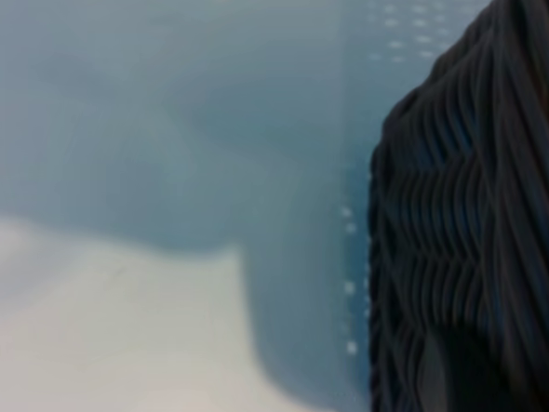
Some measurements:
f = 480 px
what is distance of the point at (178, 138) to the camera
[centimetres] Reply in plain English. The estimated depth of the point at (178, 138) from the camera is 19.3 cm.
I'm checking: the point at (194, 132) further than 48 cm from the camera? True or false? False.
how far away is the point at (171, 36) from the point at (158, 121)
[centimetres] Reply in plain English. The straight-line distance between the point at (158, 121) and the point at (171, 36) is 3.6 cm.
